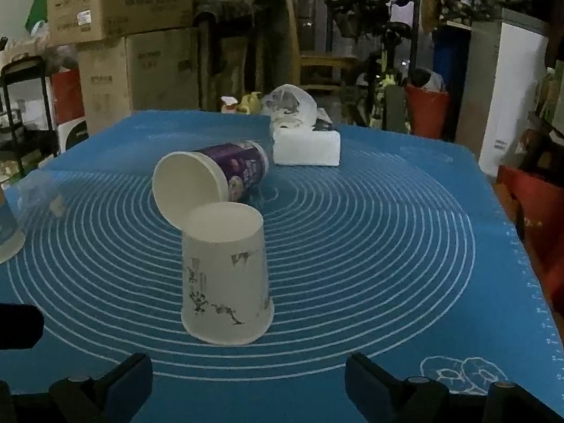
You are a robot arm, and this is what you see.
Need depth of the purple-printed cup at pixel (224, 171) from the camera. Roughly is fine.
Answer:
353 millimeters
What's the white cup at pixel (228, 304)'s width? Roughly is fine.
Answer:
53 millimeters
Next: overall length of the white cup at pixel (228, 304). Roughly is fine.
Answer:
94 millimeters
